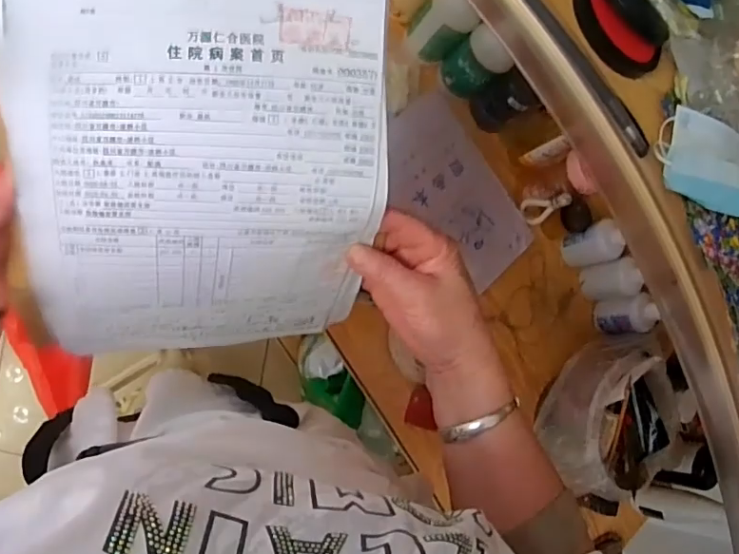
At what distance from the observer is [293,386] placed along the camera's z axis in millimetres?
1634

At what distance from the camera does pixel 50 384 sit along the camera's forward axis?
57.4cm

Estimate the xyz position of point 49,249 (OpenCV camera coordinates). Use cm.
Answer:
(-19.0, -1.5, 31.4)

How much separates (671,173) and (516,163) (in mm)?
481

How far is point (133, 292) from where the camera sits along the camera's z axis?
1.177ft

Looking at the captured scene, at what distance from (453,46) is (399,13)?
0.351 ft

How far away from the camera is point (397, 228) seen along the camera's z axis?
37.9 centimetres

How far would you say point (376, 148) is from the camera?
1.098 ft

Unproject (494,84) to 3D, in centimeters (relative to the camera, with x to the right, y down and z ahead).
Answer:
(17.9, -24.6, 74.6)

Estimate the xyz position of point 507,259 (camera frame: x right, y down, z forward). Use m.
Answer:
(0.197, -0.022, 0.814)

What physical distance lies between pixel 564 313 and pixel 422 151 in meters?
0.331

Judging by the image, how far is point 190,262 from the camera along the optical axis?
0.350m

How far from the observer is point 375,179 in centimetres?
34.1

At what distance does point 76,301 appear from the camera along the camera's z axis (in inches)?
13.80

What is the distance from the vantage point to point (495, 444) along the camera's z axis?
379 mm
